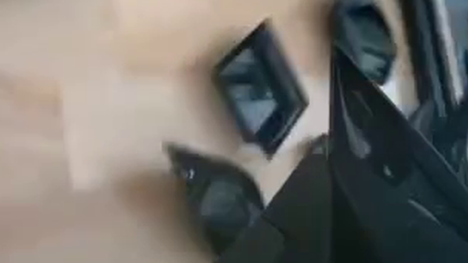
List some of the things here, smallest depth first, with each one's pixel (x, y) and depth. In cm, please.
1. black plastic part: [223, 199]; 24.2 cm
2. black plastic part: [265, 97]; 29.1 cm

